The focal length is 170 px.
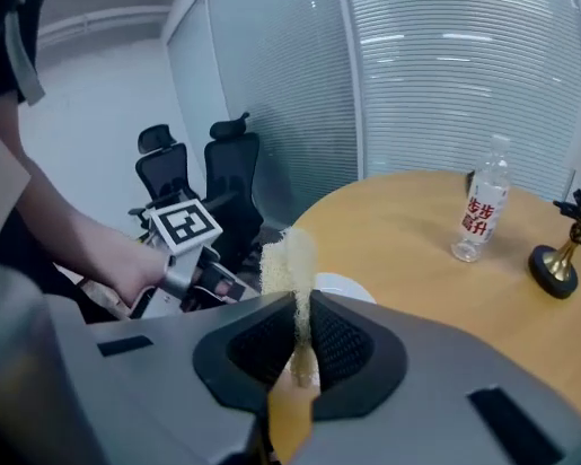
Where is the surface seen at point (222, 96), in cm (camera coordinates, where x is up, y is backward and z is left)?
(112.2, -114.0, 60.8)

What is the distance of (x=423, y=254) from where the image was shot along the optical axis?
28.0 centimetres

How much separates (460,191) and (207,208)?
952 millimetres

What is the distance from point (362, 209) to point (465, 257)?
277mm

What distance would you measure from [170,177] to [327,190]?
4.271 ft

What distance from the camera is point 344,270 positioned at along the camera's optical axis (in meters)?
0.307

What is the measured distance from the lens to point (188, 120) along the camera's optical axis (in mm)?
1681

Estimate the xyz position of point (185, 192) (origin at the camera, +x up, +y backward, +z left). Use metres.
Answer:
(0.339, -1.422, 0.964)

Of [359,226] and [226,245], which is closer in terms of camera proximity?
[359,226]

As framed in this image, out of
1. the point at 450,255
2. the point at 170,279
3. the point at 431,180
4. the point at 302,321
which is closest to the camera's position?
the point at 302,321

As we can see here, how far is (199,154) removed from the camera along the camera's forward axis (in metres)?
1.961

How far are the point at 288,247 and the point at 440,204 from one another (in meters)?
0.508

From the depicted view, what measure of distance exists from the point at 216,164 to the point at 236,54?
83.1 cm

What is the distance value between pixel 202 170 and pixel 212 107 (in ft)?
3.434

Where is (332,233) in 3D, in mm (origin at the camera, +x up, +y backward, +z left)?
(-2, -396, -98)

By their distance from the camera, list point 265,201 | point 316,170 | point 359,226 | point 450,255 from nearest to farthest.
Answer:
point 450,255 → point 359,226 → point 316,170 → point 265,201

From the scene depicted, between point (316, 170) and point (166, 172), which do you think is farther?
point (166, 172)

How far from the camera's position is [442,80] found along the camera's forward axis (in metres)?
0.353

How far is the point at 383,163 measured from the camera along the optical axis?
29.13 inches

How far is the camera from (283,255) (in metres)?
0.118

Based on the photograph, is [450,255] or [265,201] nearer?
[450,255]

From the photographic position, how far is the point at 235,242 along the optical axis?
96.5cm

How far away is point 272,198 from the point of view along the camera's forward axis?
1.548 meters
